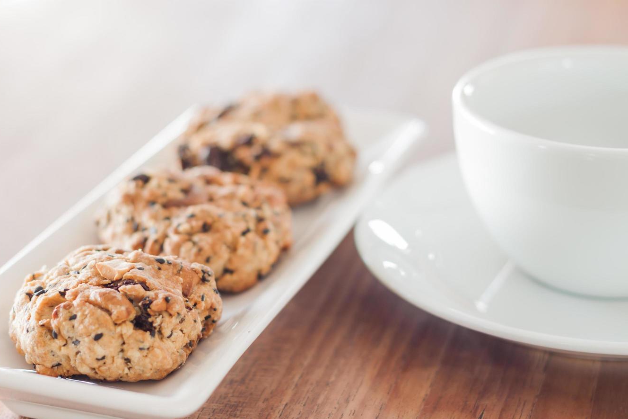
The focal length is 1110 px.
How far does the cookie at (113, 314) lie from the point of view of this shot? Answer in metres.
approximately 0.308 metres

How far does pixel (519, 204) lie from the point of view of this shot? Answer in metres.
approximately 0.357 metres

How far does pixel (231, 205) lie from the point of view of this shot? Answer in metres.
approximately 0.387 metres

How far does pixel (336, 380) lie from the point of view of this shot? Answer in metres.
approximately 0.342 metres

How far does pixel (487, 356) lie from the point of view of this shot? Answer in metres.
approximately 0.352 metres

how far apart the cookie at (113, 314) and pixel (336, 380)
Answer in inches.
approximately 3.0 inches

